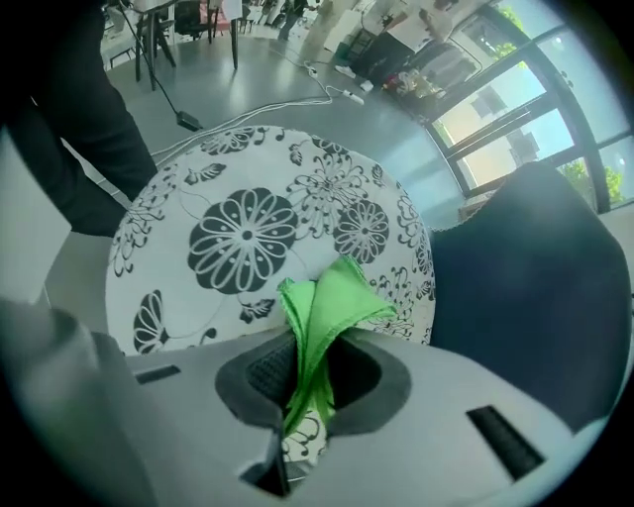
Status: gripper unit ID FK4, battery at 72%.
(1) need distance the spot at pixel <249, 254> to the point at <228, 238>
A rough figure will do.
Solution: about 2 centimeters
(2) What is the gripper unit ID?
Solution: The gripper unit ID is FK4.
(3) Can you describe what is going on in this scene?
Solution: A gripper is holding a piece of cloth above a round surface with a black and white floral pattern. Someone in dark trousers stands to the left, and a dark blue object is on the right. Behind them are a grey floor with cables, some furniture, and large windows.
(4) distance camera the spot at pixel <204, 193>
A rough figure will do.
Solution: about 11 centimeters
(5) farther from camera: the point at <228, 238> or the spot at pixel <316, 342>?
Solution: the point at <228, 238>
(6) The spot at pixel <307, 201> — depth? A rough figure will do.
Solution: about 16 centimeters
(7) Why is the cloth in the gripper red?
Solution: It's green, not red.
